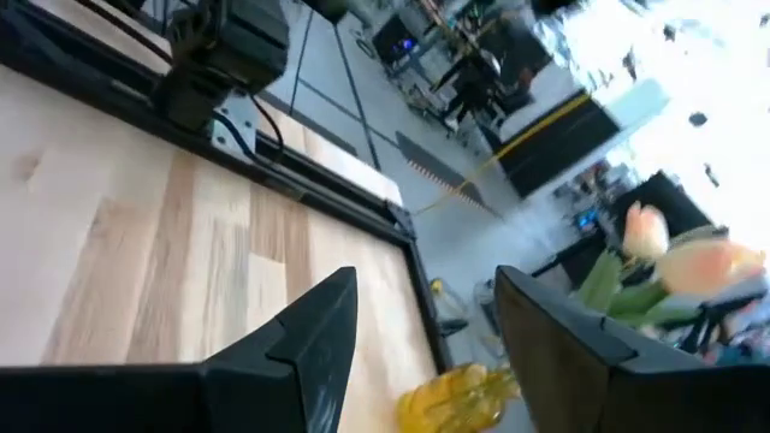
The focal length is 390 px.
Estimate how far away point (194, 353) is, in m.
0.29
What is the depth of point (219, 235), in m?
0.37
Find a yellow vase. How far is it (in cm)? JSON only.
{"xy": [455, 404], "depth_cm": 38.1}
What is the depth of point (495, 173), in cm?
572.8
